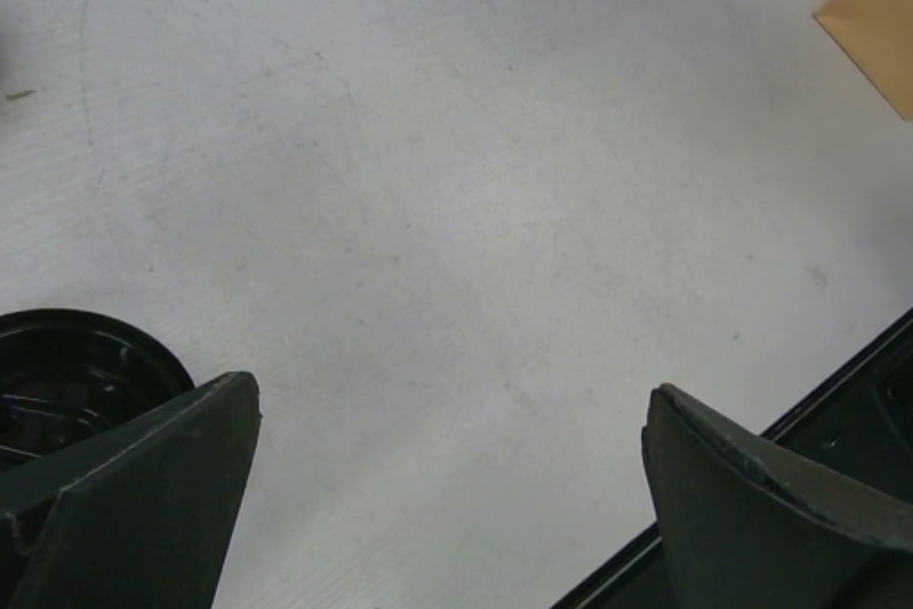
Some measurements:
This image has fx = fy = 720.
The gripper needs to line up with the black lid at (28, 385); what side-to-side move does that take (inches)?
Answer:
6.1 in to the left
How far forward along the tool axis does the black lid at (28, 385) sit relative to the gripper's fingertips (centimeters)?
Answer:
5.6 cm
